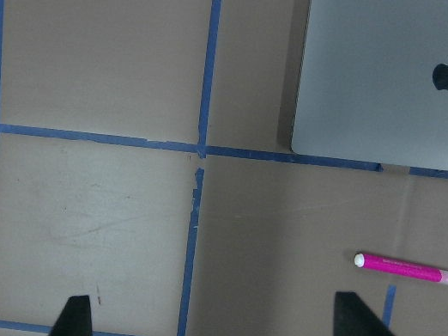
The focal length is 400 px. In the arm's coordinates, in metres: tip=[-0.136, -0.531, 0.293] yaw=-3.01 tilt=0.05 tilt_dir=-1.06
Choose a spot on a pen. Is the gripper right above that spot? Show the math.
Pen: pixel (364, 260)
Where the gripper would land: (196, 191)
Error right in the picture ≈ 0.191 m
Error up in the picture ≈ -0.083 m
Picture right, in the arm's axes = (cos(yaw), sin(yaw)) = (cos(-3.01), sin(-3.01)) = (-0.991, -0.131)
Picture up, in the arm's axes = (-sin(yaw), cos(yaw)) = (0.131, -0.991)
Move = error right × picture right + error up × picture up = 0.191 × (-0.991, -0.131) + (-0.083) × (0.131, -0.991) = (-0.200, 0.057) m
Goal = tip + move = (-0.136, -0.531) + (-0.200, 0.057) = (-0.336, -0.474) m
Distance to move = √((-0.200)² + 0.057²) = 0.208 m
Lined up (within 0.02 m)? 0.208 ≥ 0.02, so no
